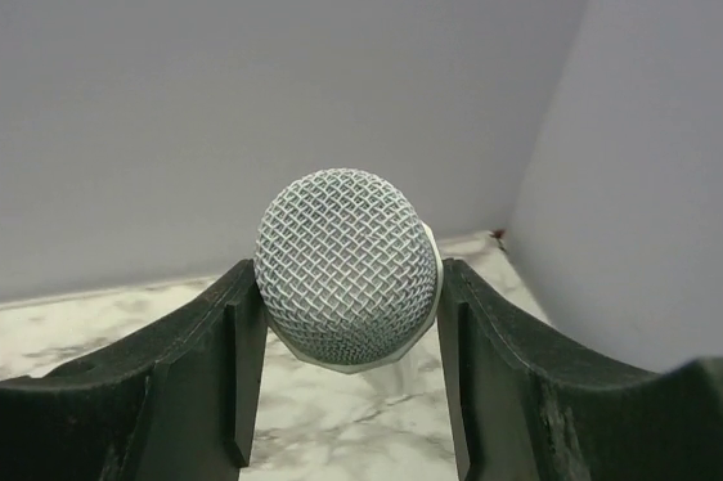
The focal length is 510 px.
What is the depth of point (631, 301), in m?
0.579
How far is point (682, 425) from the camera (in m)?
0.038
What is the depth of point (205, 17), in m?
0.469
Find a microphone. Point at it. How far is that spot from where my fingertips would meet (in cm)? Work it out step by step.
Where the fingertips would meet: at (354, 272), depth ≈ 14.9 cm
Microphone: at (347, 257), depth ≈ 12.0 cm
Ahead = object depth − fingertip depth = 12.0 − 14.9 = -2.9 cm
Right of the fingertips ≈ 0.0 cm
Down from the fingertips ≈ -0.7 cm
Straight-line distance = √(ahead² + right² + down²) = √((-2.9)² + 0.0² + (-0.7)²) = 3.0 cm
